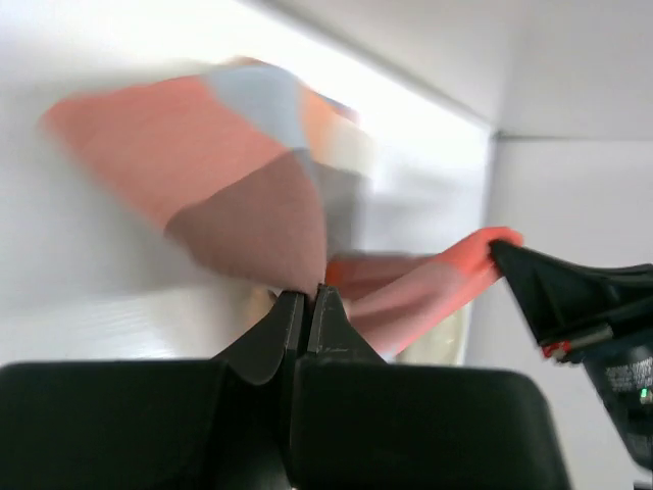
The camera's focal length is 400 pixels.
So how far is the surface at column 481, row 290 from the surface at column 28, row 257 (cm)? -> 31.5cm.
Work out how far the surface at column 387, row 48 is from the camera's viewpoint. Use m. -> 0.418m.
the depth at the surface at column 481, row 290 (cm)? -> 32.1cm.
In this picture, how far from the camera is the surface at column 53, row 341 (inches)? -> 10.0in.
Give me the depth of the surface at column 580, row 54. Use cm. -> 38.5cm.
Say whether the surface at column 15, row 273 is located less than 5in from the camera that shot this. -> No.
